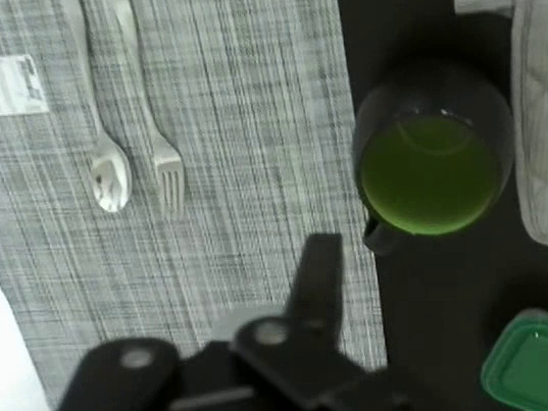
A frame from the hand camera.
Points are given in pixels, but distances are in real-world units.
The spot at pixel 153,363 and the spot at pixel 156,14 are 18.6 inches apart.
Comparing the spot at pixel 272,66 and the spot at pixel 247,255, the smaller distance from the camera belongs to the spot at pixel 272,66.
Depth-wise, the spot at pixel 411,8 exceeds the spot at pixel 421,145 by 2.6 inches.
The spot at pixel 156,14 lies at roughly 21.7 inches from the camera.
